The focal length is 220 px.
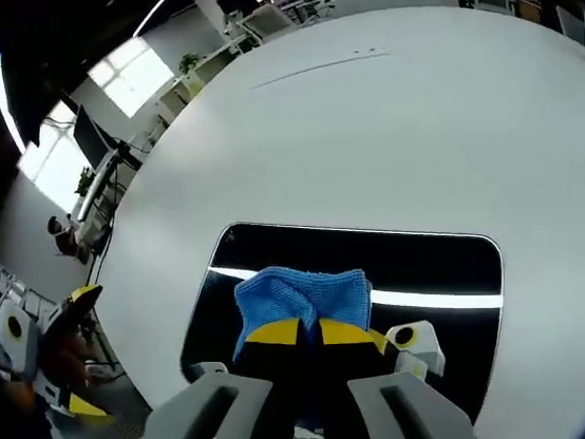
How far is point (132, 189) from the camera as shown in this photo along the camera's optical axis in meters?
0.538

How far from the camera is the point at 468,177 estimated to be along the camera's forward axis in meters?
0.128

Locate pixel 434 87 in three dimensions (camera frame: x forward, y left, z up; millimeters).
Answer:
(191, -169, 160)

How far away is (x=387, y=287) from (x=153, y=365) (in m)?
0.257

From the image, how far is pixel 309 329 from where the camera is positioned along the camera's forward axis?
0.099m

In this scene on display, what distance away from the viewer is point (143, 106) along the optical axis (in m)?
3.429

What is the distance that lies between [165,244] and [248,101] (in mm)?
307

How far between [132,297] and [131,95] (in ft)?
16.406

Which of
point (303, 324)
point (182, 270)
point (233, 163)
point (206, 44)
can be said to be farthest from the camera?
point (206, 44)

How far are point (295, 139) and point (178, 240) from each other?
18.9 centimetres

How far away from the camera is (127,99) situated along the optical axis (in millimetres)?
3110

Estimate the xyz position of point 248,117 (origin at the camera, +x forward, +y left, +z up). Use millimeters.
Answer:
(343, 75, 172)

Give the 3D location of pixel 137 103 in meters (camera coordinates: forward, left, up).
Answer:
(3.321, 3.231, 2.408)

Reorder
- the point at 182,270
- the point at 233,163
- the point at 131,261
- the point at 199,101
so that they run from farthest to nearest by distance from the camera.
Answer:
1. the point at 199,101
2. the point at 131,261
3. the point at 233,163
4. the point at 182,270

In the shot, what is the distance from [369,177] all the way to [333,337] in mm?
130

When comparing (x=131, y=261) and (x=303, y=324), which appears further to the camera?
(x=131, y=261)

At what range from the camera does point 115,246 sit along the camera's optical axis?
40.1 centimetres

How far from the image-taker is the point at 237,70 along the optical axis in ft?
2.187

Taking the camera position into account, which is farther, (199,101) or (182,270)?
(199,101)

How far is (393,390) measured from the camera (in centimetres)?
5.0

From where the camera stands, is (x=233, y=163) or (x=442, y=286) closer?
(x=442, y=286)

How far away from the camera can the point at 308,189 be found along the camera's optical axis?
0.641 feet

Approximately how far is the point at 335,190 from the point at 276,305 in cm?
10.7
